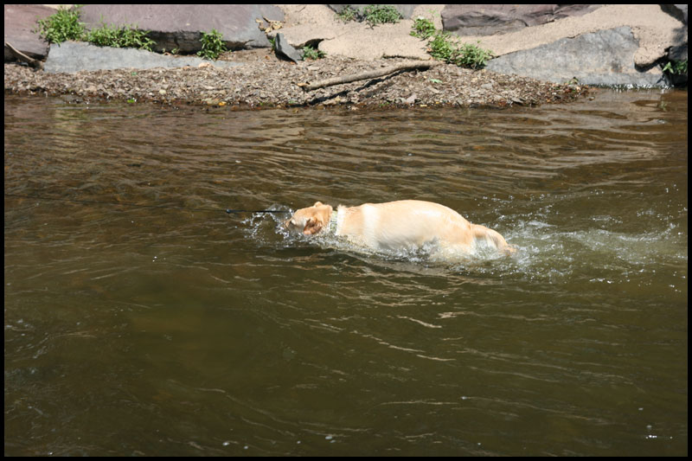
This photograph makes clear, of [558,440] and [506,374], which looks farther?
[506,374]

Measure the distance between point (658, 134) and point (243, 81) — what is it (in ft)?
28.5

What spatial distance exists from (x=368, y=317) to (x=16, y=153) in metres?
7.11

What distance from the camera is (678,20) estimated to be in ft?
49.8

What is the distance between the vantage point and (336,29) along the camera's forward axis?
54.7ft

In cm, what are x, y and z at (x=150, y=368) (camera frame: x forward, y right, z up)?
(388, -128, -90)

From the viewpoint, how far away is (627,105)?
12438mm

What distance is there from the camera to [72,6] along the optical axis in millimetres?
17109

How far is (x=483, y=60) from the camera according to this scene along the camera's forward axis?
14.6 metres

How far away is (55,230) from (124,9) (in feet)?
39.9

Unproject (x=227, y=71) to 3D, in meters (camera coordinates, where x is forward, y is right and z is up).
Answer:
(14.47, -2.91, 3.89)

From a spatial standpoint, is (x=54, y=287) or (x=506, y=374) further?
(x=54, y=287)

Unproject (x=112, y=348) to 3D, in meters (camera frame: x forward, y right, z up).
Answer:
(4.09, -1.62, -0.81)

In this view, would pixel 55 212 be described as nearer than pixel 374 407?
No

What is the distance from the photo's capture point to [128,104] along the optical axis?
12930 mm

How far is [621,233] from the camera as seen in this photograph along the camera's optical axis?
20.3ft

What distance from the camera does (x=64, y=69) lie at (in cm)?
1493

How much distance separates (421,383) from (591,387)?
1.03 meters

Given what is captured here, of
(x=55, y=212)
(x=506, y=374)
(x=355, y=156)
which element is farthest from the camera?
(x=355, y=156)

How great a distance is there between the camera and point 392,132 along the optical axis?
10.6 metres

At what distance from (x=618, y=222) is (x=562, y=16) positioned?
11.7 m

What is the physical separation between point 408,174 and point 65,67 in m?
10.9

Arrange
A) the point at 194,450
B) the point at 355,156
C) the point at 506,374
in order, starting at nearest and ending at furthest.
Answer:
the point at 194,450
the point at 506,374
the point at 355,156
